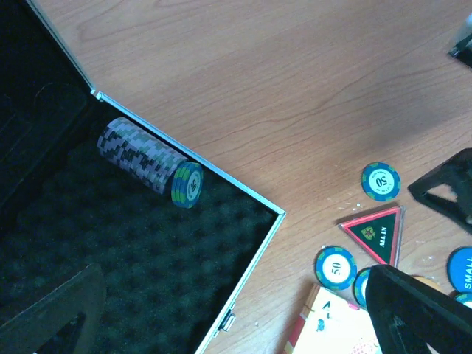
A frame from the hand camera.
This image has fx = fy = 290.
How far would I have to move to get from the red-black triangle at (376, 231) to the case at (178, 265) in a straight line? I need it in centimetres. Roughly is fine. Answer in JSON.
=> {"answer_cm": 19}
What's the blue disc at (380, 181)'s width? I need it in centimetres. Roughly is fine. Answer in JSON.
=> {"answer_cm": 4}
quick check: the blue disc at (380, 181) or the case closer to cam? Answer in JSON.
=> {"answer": "case"}
